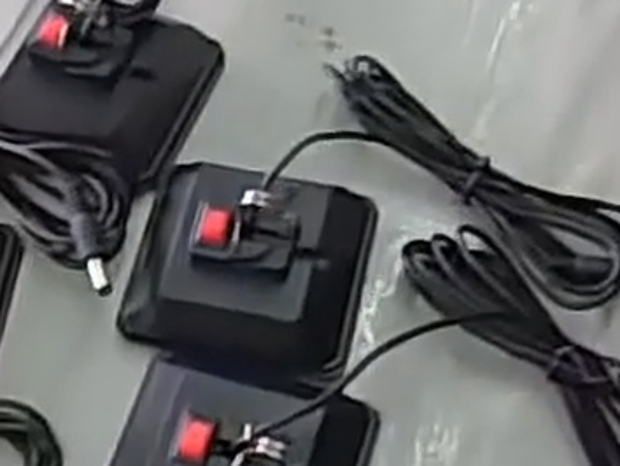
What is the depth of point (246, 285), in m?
0.413
